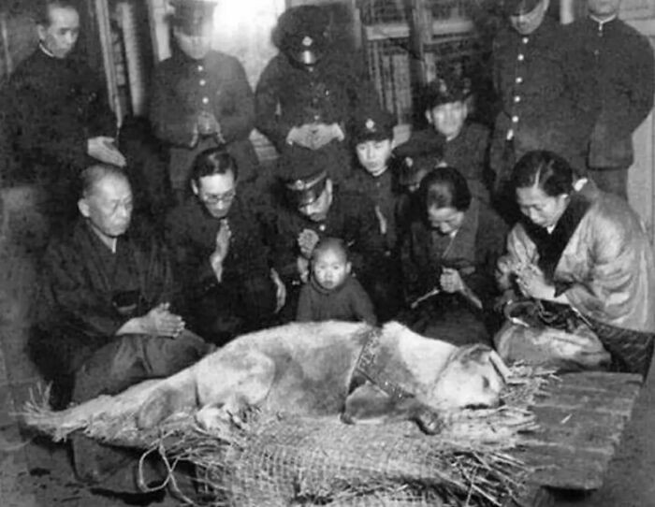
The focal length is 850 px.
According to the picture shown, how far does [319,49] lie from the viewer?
3010mm

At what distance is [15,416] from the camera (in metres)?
3.55

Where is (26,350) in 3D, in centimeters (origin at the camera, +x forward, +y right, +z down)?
(351, -124, 40)

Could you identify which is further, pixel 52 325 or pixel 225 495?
pixel 52 325

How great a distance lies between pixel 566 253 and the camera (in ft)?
9.57

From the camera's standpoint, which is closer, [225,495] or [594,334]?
[225,495]

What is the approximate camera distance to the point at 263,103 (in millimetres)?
3129

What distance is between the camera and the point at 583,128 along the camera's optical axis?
2.87 metres

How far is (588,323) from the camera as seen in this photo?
2.93 m

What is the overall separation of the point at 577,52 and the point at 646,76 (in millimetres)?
232

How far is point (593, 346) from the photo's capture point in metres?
2.93

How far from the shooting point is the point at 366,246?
10.0 ft

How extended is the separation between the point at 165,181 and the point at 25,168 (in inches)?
21.1

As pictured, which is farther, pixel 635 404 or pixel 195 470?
pixel 635 404

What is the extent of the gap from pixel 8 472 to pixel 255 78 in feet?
5.80

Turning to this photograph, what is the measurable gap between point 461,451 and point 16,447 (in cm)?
201

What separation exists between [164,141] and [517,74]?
4.31 ft

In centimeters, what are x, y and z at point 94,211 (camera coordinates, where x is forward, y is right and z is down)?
(306, -84, -15)

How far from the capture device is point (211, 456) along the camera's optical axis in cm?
246

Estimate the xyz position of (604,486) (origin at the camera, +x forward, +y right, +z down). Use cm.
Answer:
(279, 91, 77)

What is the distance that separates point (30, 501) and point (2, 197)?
1153 mm
